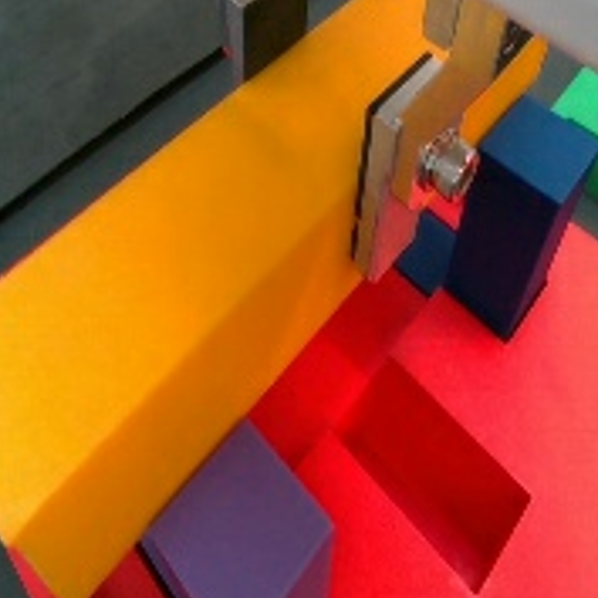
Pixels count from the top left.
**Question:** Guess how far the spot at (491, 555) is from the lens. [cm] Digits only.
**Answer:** 20.6

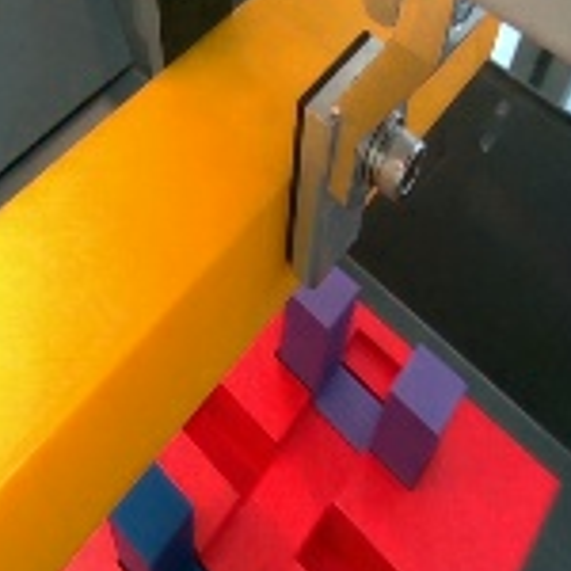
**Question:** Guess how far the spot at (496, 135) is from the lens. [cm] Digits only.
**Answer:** 38.0

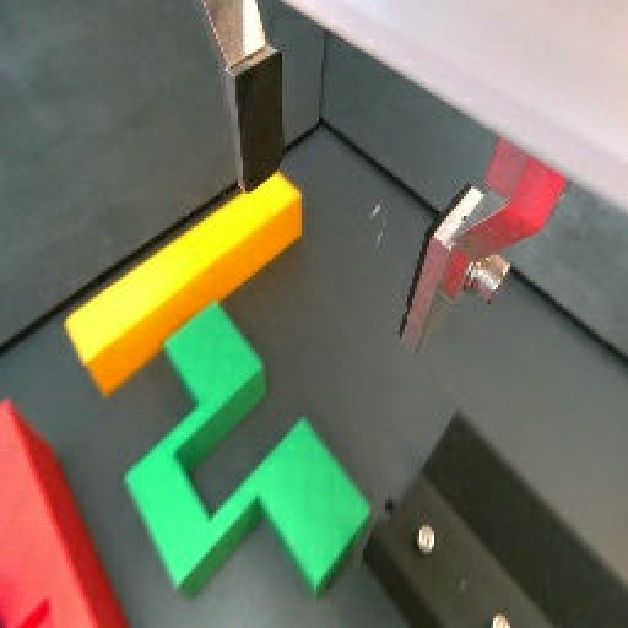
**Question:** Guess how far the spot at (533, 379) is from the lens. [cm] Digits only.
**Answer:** 29.8

